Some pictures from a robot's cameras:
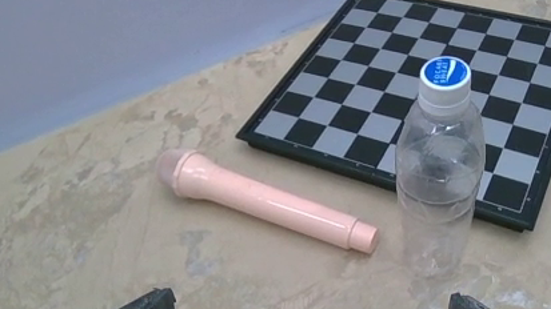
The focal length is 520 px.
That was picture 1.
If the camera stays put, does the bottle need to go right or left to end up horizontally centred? Left.
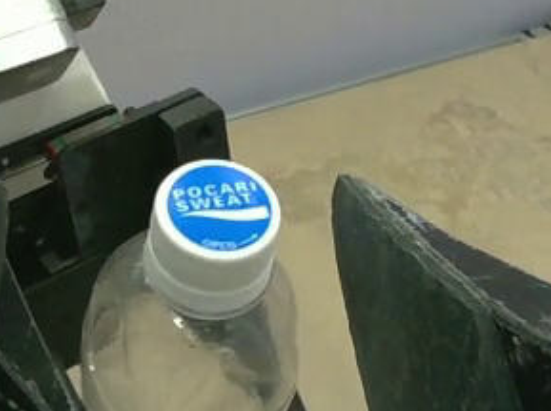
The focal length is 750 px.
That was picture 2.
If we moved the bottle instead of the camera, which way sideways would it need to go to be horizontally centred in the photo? Right.
